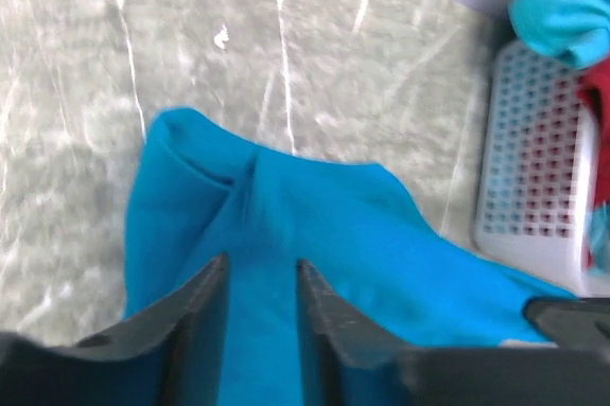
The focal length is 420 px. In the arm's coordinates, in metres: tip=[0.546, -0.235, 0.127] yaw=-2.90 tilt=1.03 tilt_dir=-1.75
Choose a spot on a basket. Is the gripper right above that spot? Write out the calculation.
Basket: at (538, 179)
Spot straight below the gripper: (177, 251)
Offset right in the picture: about 0.265 m
Offset up in the picture: about 0.052 m
Picture right, in the arm's axes = (cos(yaw), sin(yaw)) = (cos(-2.90), sin(-2.90)) = (-0.971, -0.239)
Picture up, in the arm's axes = (-sin(yaw), cos(yaw)) = (0.239, -0.971)
Move = offset right * picture right + offset up * picture up = 0.265 * (-0.971, -0.239) + 0.052 * (0.239, -0.971) = (-0.245, -0.114) m
Target = tip + move = (0.546, -0.235) + (-0.245, -0.114) = (0.301, -0.349) m
Distance to move = sqrt((-0.245)^2 + (-0.114)^2) = 0.270 m
Lined up (within 0.02 m)? 0.270 >= 0.02, so no
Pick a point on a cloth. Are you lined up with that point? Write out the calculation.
Cloth: at (212, 193)
Spot straight below the gripper: (177, 251)
Offset right in the picture: about 0.018 m
Offset up in the picture: about 0.033 m
Picture right, in the arm's axes = (cos(yaw), sin(yaw)) = (cos(-2.90), sin(-2.90)) = (-0.971, -0.239)
Picture up, in the arm's axes = (-sin(yaw), cos(yaw)) = (0.239, -0.971)
Move = offset right * picture right + offset up * picture up = 0.018 * (-0.971, -0.239) + 0.033 * (0.239, -0.971) = (-0.010, -0.036) m
Target = tip + move = (0.546, -0.235) + (-0.010, -0.036) = (0.536, -0.271) m
Distance to move = sqrt((-0.010)^2 + (-0.036)^2) = 0.037 m
Lined up (within 0.02 m)? 0.037 >= 0.02, so no
